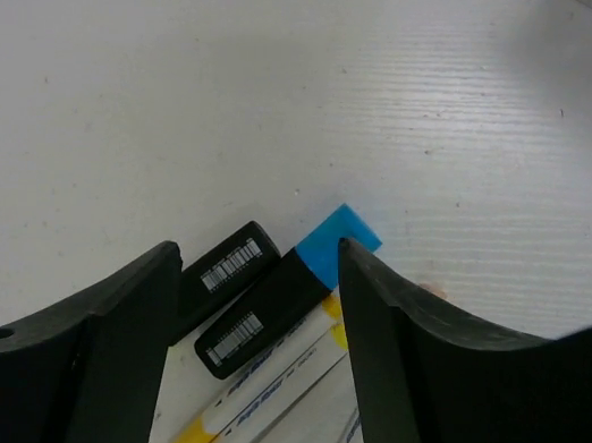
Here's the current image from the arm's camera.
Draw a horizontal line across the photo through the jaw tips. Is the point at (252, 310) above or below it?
Below
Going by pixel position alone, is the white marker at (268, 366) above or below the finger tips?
Below
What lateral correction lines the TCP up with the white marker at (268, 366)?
Right by 0.2 cm
